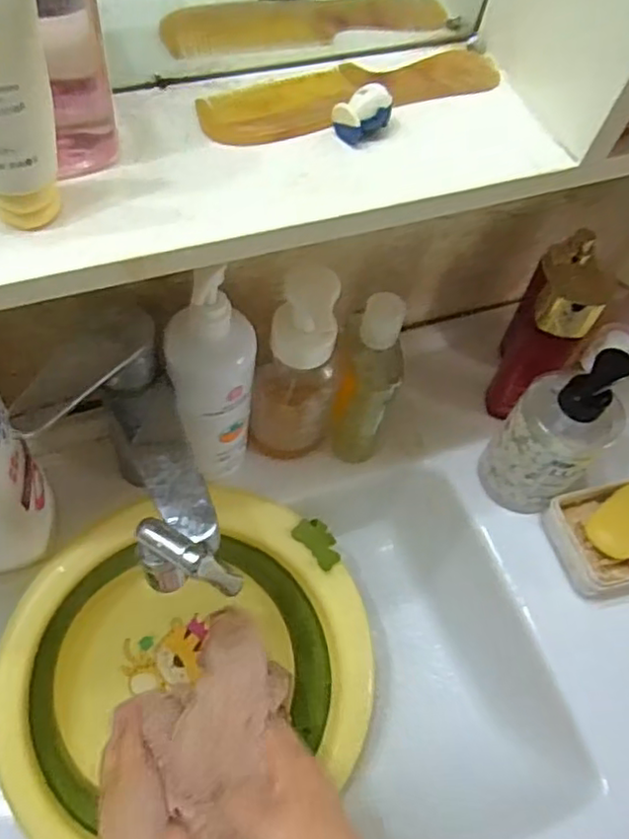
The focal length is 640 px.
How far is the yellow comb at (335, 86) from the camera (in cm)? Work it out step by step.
Edge pixels: (201, 128), (491, 61)
Physical span ≈ 15.0 cm
Span in the image = √((491 - 201)² + (128 - 61)²) = 298 px
Depth = focal length × physical span / span in the image = 640 × 15.0 / 298 = 32.2 cm
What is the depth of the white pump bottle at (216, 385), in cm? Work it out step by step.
Edge pixels: (196, 270), (233, 472)
Physical span ≈ 14.7 cm
Span in the image = √((233 - 196)² + (472 - 270)²) = 205 px
Depth = focal length × physical span / span in the image = 640 × 14.7 / 205 = 45.9 cm
